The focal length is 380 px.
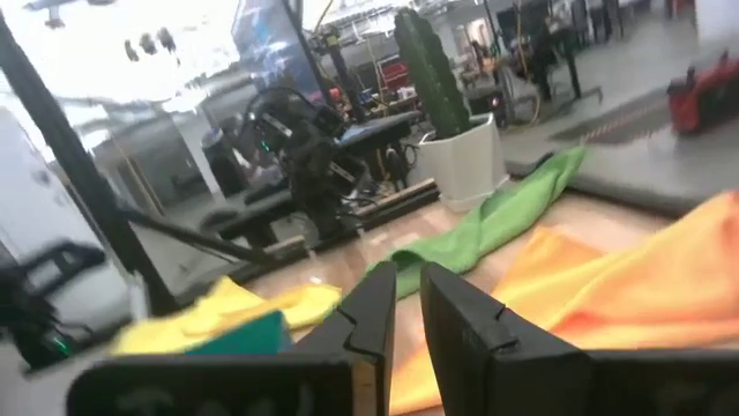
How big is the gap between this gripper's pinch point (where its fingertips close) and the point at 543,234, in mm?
374

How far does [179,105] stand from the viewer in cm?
381.5

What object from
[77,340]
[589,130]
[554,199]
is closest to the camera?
[554,199]

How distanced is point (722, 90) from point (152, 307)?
3434mm

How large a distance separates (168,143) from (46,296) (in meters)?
3.556

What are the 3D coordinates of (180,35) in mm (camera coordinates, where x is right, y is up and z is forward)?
(-1863, 1712, 3643)

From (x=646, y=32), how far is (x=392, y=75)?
3.071 m

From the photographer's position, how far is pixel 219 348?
1.391 ft

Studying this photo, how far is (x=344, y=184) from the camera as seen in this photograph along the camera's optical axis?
61.5cm

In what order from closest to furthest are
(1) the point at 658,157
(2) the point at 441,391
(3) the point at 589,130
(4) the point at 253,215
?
(2) the point at 441,391
(4) the point at 253,215
(1) the point at 658,157
(3) the point at 589,130

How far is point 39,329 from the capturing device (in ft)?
2.313

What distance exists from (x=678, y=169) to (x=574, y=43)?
2644 mm

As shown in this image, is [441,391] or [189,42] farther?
[189,42]

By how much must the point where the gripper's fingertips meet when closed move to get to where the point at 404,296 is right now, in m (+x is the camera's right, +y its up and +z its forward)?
(0.033, -0.092, 0.374)

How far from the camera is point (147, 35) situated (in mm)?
3605

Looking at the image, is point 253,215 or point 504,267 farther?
point 253,215

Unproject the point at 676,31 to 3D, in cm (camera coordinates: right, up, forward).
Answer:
(352.8, 206.5, 430.4)

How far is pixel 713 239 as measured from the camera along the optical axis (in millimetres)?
331

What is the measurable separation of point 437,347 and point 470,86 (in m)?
4.676

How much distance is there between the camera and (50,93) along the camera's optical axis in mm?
618

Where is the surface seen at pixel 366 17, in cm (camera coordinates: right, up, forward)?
(-4.7, 200.5, 390.1)

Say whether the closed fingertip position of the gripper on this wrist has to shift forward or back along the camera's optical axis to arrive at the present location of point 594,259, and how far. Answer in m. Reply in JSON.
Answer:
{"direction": "forward", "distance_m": 0.277}

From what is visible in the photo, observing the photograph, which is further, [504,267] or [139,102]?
[139,102]

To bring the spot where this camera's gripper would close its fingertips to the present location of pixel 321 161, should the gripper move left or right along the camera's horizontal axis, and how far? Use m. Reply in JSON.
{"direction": "left", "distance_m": 0.085}

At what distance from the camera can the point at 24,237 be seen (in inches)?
95.97

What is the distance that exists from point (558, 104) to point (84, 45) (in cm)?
508.4

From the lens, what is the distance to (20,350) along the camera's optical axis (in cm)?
70.0
